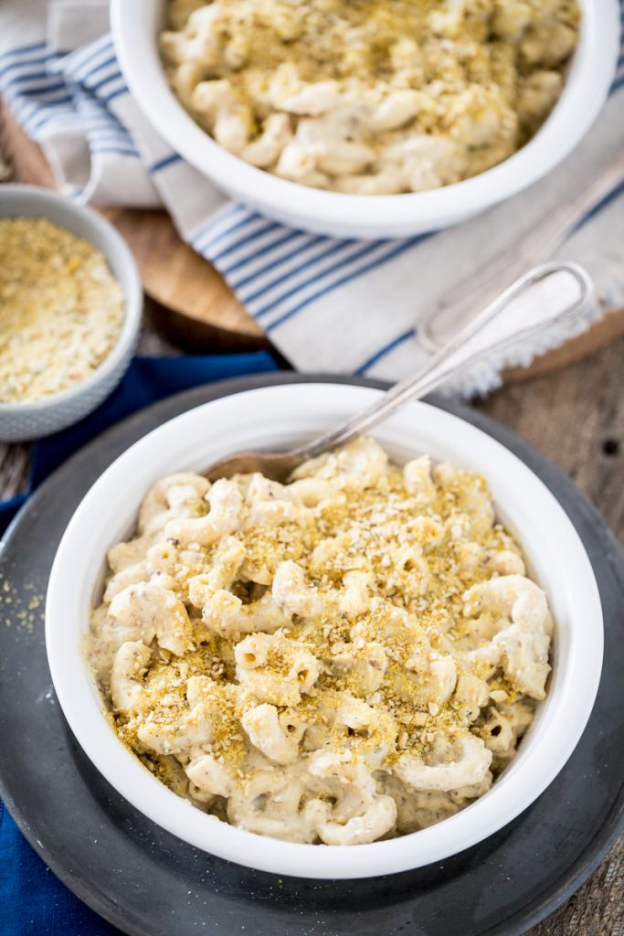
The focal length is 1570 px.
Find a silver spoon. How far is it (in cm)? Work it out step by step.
Pixel: (431, 371)
Opposite edges: (209, 477), (588, 278)
Apparent size = sqrt((588 - 209)^2 + (477 - 278)^2) = 428 px
True size: about 13.9 cm
Distance from the camera = focal length * true size / apparent size = 1570 * 13.9 / 428 = 51.0 cm
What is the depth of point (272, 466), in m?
0.518
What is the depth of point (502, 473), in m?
0.503
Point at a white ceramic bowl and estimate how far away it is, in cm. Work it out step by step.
Pixel: (405, 443)
Opposite edges: (57, 559), (599, 668)
Apparent size = sqrt((599 - 57)^2 + (668 - 559)^2) = 553 px
True size: about 17.0 cm
Distance from the camera = focal length * true size / apparent size = 1570 * 17.0 / 553 = 48.3 cm
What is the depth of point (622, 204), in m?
0.609
